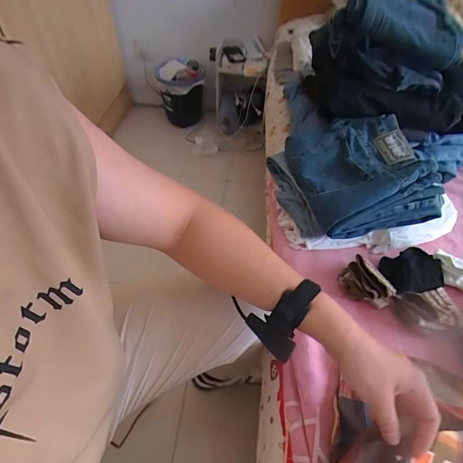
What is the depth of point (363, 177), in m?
0.614
